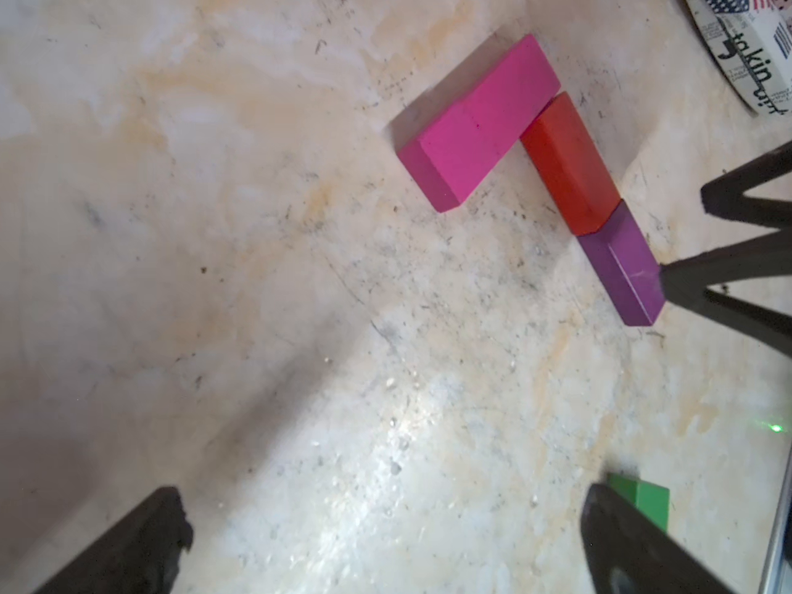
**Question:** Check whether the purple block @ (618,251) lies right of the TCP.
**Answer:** yes

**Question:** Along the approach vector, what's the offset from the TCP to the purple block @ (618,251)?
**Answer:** 128 mm

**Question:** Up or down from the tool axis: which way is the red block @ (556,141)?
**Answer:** up

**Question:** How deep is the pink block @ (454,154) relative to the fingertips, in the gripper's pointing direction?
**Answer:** 100 mm

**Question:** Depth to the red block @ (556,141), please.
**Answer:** 193 mm

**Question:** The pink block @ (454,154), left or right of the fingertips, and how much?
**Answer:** 30 mm right

